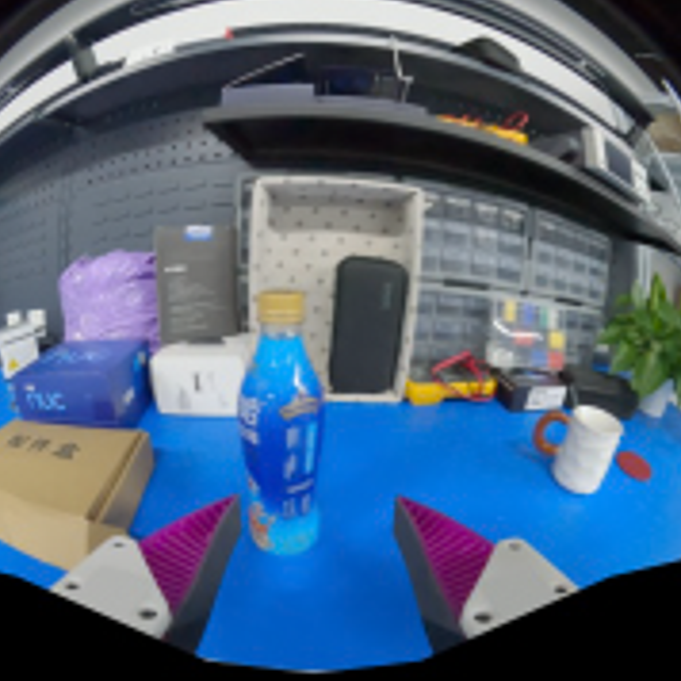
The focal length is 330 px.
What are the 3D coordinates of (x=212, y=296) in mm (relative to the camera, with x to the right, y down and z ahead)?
(-209, -75, 519)

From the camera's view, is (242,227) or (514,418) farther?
(242,227)

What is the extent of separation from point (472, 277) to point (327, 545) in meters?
0.523

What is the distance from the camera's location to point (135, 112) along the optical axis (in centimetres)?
58.9

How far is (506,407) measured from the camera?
54.3cm

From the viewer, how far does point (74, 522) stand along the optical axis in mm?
160

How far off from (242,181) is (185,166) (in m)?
0.226

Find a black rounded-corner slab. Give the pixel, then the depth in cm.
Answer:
[369,327], 51.0 cm

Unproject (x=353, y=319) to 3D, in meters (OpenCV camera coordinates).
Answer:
(0.021, -0.032, 0.506)

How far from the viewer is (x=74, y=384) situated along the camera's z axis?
1.089ft

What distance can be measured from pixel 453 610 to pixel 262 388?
0.166 metres

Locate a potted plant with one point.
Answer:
(671, 342)

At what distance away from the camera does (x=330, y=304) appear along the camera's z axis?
0.571m

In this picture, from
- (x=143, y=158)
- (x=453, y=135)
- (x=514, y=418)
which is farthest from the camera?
(x=143, y=158)

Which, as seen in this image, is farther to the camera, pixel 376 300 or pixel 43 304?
pixel 43 304

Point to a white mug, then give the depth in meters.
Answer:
[587, 445], 0.297 meters

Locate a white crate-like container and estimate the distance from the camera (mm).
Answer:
(334, 281), 521 mm

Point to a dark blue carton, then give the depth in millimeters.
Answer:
[78,384], 333 millimeters

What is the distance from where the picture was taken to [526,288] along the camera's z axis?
0.602 meters

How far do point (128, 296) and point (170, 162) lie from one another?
1.262 feet

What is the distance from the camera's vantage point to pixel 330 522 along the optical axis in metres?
0.287

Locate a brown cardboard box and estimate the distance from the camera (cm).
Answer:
(47, 487), 17.9 cm

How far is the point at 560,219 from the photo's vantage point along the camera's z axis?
1.856 feet
